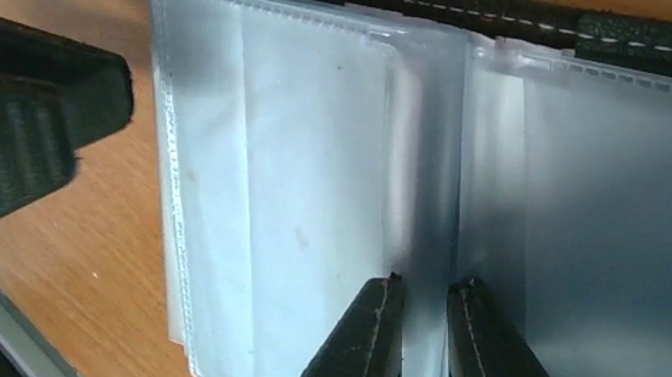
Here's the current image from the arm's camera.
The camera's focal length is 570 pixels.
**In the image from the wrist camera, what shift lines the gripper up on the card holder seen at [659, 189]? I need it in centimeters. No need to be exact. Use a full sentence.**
To center the card holder seen at [659, 189] on the tool axis, the gripper moves 3 cm right and 3 cm up.

